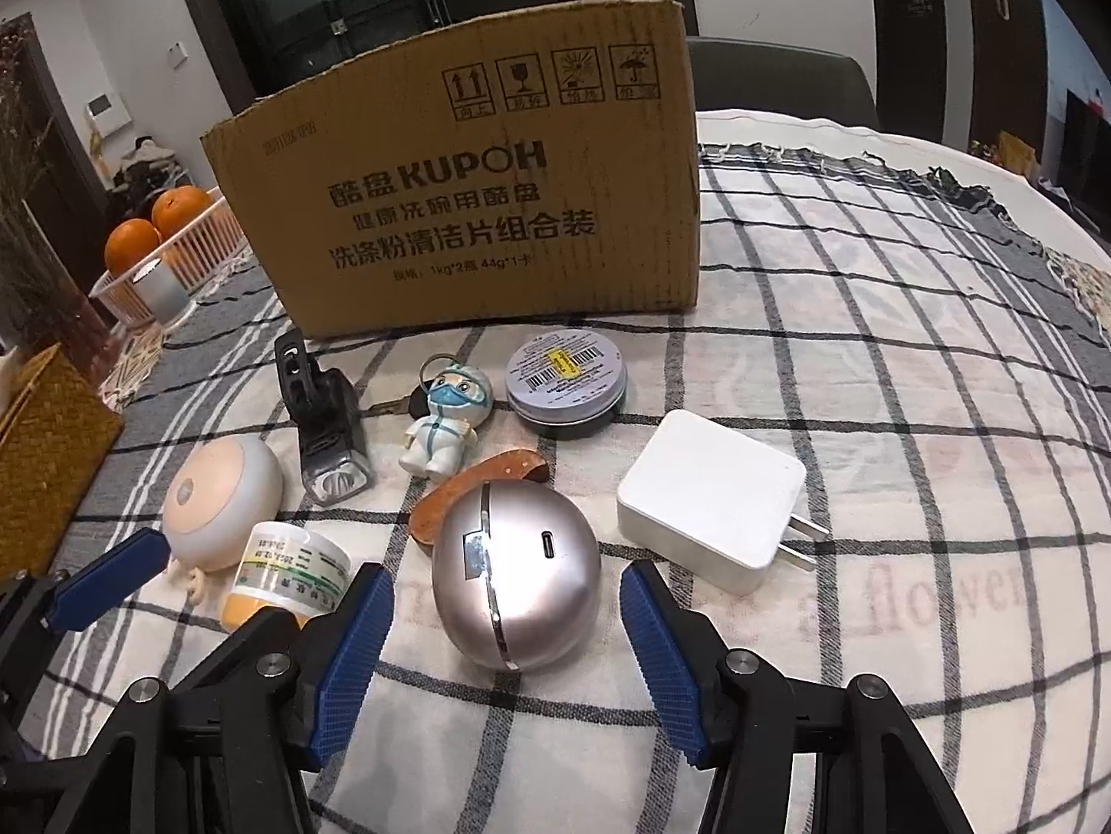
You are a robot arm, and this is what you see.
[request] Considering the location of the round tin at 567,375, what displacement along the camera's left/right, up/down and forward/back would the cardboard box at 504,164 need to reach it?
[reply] Right: 25mm / down: 87mm / forward: 15mm
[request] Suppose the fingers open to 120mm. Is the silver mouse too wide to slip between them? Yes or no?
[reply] No
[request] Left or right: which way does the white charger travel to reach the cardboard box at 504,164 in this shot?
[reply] Left
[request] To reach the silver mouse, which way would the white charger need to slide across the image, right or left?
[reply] Left
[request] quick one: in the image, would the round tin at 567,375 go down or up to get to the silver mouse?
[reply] Down
